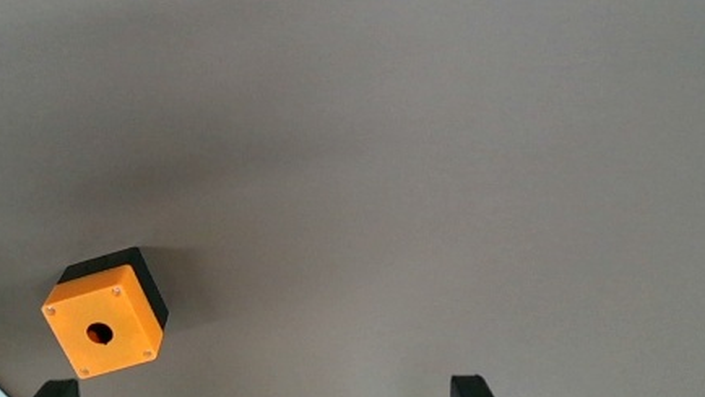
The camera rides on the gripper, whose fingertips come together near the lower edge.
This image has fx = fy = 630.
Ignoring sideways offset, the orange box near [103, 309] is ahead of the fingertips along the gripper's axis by 13.4 inches.
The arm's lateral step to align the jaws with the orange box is 6.0 inches left.
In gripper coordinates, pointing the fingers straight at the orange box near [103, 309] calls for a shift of 6.0 inches left and 4.1 inches down.
